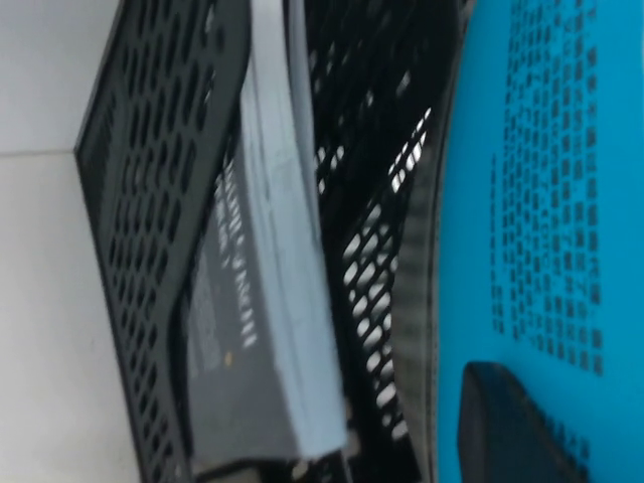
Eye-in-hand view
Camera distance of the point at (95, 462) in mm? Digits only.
388
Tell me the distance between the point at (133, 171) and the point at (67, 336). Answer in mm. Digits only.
143
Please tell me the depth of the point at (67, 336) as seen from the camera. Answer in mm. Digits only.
405
